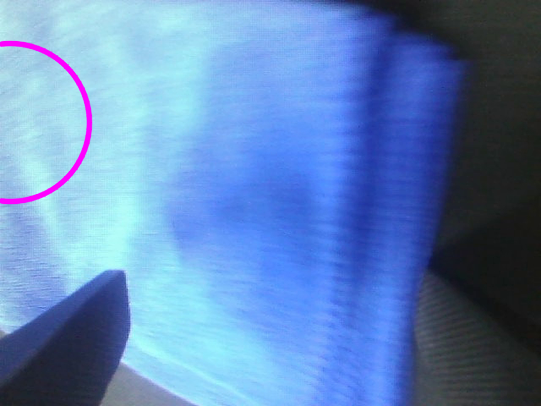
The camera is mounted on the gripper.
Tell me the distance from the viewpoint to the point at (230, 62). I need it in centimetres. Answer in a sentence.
The camera is 10.5 centimeters from the point at (230, 62).
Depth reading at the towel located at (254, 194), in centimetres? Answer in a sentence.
The depth is 11.6 centimeters.
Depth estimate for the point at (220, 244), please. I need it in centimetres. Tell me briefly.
Looks like 12.9 centimeters.
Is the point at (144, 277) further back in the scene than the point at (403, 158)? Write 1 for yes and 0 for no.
1
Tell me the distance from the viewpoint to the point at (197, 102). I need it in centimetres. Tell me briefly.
Somewhere near 11.4 centimeters.
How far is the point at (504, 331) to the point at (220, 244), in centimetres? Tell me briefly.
Roughly 7.7 centimeters.
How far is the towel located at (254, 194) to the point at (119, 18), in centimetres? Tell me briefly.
About 6.2 centimeters apart.
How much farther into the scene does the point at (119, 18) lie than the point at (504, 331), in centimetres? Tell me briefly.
Roughly 3.7 centimeters farther from the camera.
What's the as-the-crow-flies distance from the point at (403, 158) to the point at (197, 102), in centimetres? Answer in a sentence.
It comes to 5.6 centimeters.
